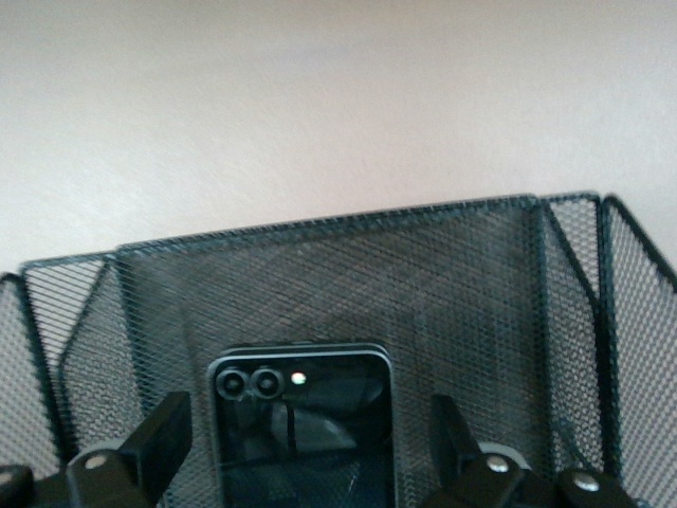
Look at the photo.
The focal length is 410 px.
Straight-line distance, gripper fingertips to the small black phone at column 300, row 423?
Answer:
1.1cm
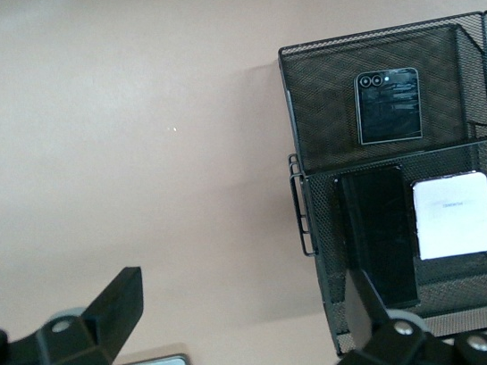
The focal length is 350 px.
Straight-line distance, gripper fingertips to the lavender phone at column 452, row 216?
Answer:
27.4cm
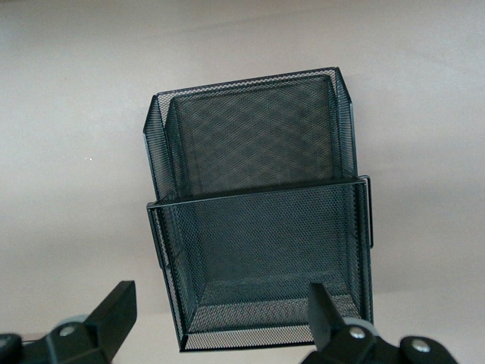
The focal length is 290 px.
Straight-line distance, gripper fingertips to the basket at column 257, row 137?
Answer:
32.4cm
